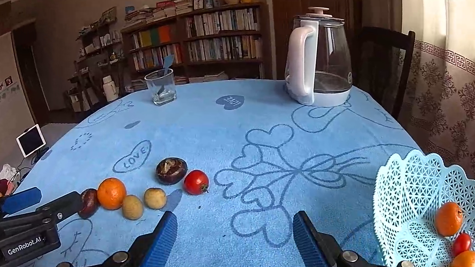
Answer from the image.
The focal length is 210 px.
### width check, the red tomato at (196, 183) vs 50 millimeters: is it wider
no

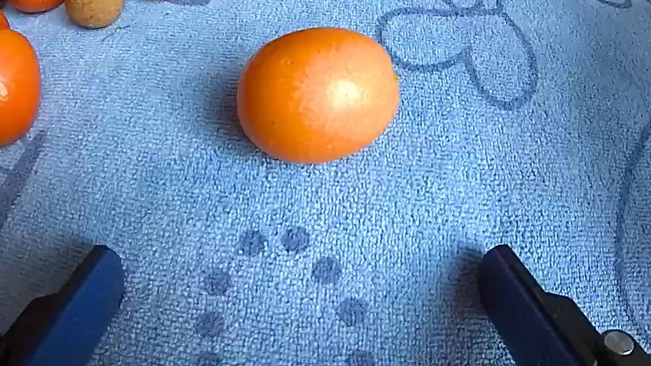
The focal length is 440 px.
### width check, the orange at (319, 94) vs 98 millimeters: is it wider
no

